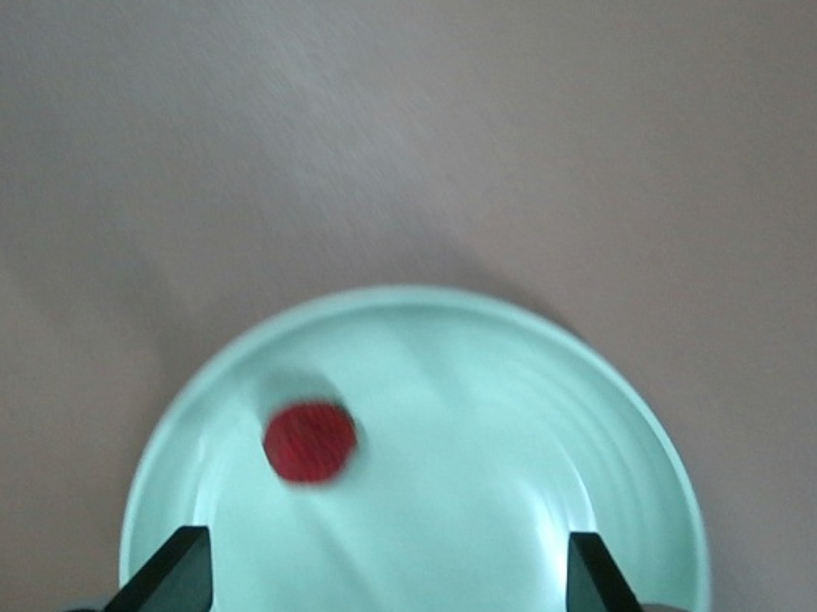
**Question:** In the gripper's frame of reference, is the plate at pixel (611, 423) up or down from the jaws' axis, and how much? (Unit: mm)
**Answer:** up 28

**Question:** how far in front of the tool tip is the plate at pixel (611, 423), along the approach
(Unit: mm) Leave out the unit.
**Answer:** 49

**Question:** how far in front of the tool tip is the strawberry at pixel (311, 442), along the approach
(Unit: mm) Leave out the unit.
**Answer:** 37

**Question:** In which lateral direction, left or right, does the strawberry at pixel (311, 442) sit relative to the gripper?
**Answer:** left

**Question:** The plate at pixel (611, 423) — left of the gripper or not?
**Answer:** no

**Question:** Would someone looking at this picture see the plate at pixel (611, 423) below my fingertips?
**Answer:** no

